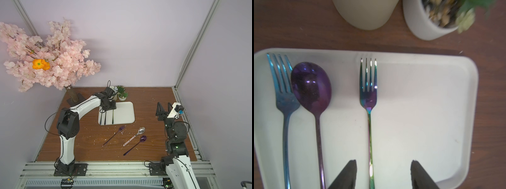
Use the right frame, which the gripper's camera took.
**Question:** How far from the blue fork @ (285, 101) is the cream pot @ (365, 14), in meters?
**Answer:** about 0.126 meters

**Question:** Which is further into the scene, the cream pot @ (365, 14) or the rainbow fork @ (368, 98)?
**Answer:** the rainbow fork

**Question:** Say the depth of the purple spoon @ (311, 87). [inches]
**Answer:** about 4.6 inches

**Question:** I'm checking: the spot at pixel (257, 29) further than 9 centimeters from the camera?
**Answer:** yep

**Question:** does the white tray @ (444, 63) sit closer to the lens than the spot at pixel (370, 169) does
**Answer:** nope

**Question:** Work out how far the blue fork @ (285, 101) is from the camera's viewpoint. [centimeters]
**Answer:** about 12.3 centimeters

